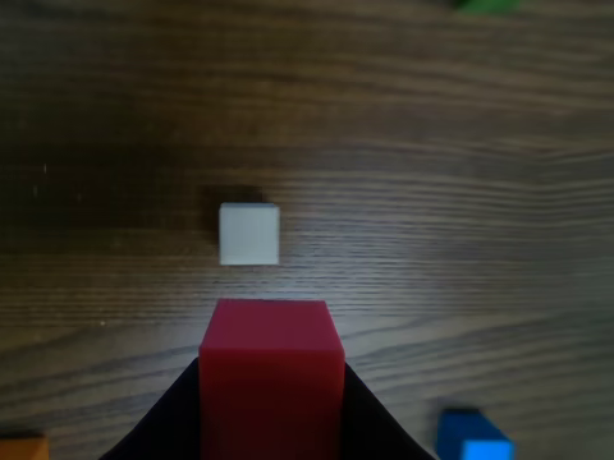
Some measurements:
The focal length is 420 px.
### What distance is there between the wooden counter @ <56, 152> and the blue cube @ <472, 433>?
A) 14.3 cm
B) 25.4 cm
B)

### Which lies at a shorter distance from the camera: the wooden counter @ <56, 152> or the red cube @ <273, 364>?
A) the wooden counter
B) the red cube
B)

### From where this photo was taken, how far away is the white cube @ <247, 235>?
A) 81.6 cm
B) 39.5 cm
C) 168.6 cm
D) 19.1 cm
D)

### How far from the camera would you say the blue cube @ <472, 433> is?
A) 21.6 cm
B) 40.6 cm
A)

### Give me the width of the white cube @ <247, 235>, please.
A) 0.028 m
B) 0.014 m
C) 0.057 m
A)

